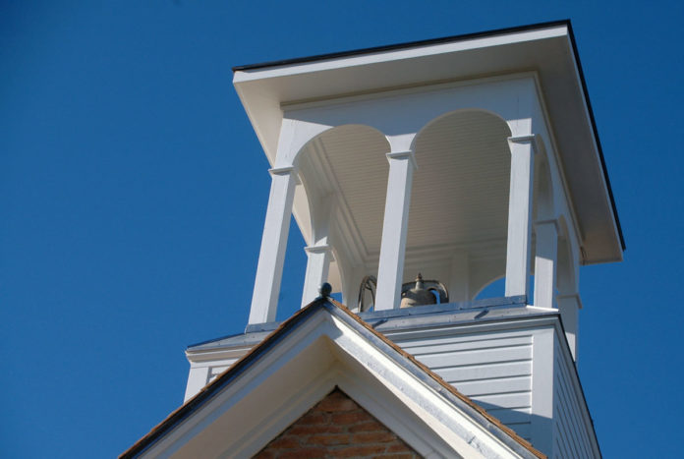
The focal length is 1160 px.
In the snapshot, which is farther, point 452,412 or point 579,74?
point 579,74

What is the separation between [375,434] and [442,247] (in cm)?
833

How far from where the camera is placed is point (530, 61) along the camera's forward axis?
13.1m

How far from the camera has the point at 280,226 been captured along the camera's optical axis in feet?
42.0

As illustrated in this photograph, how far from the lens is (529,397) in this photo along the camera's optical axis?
33.7 feet

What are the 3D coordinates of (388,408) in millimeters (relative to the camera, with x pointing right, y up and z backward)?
(321, -1231, -7980)

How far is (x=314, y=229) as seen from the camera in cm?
1498

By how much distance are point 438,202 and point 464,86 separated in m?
2.72

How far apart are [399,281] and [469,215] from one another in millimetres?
4201

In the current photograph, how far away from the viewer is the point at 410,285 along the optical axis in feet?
46.7

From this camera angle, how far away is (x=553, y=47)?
1296 cm

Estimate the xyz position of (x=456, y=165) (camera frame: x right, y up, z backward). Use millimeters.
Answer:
(1491, 832, -15094)

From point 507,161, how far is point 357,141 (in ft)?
6.45

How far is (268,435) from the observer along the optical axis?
8203 mm

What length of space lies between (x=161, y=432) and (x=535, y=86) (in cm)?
702

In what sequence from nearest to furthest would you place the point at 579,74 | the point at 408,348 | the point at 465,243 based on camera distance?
1. the point at 408,348
2. the point at 579,74
3. the point at 465,243

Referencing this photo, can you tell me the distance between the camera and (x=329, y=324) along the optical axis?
8.09 m

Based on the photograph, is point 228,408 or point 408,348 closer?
point 228,408

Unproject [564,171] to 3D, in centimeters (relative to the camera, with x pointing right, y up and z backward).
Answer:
(275, 72, -1434)

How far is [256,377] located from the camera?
315 inches

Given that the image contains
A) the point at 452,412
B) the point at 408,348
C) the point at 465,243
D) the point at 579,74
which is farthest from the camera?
the point at 465,243

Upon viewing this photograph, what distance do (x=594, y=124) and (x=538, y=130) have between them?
1.31 meters

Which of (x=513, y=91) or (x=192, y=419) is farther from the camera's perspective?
(x=513, y=91)
